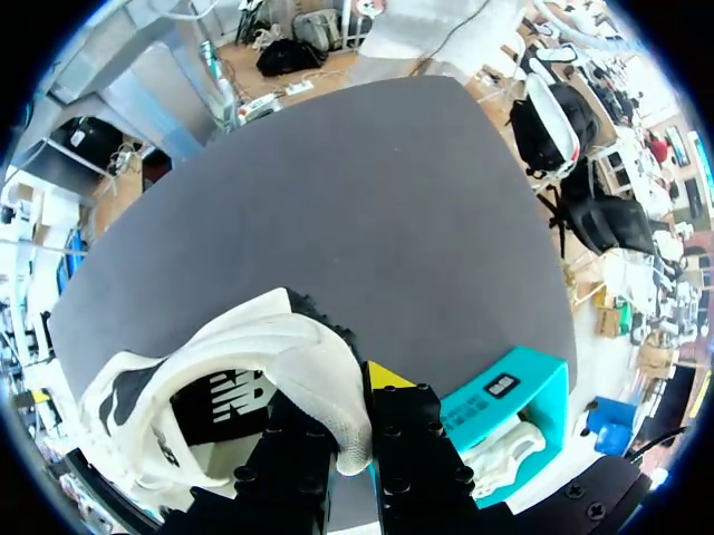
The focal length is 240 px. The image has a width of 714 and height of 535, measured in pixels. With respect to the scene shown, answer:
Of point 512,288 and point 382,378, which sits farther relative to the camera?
point 512,288

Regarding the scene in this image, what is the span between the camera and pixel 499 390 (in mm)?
309

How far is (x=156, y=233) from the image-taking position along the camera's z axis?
0.341 metres

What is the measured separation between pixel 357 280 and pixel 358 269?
0.058 feet

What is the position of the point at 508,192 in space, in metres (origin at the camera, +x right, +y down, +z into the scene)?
(0.333, -0.176, 0.413)

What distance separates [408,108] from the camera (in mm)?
401

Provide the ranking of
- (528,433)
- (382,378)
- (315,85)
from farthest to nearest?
(315,85) > (528,433) > (382,378)

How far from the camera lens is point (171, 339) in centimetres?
33.5

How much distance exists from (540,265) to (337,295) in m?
0.451

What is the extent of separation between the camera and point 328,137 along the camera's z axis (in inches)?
15.02

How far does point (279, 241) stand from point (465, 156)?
40.1 centimetres

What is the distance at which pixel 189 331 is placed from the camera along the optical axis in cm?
34.1

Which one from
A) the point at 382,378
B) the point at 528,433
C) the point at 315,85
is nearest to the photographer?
the point at 382,378

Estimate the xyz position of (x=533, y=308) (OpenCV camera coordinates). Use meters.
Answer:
(0.392, 0.077, 0.405)

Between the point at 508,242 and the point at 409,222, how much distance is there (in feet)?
0.723

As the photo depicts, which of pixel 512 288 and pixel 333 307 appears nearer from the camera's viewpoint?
pixel 333 307

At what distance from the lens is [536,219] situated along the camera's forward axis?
0.418 meters

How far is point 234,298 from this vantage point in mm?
353

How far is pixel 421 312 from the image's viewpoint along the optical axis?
1.248 feet

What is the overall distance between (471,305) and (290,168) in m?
0.404

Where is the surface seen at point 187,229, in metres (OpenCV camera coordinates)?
(-0.305, -0.081, 0.349)

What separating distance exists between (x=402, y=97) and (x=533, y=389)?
610 mm

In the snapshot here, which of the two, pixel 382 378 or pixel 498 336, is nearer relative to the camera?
pixel 382 378
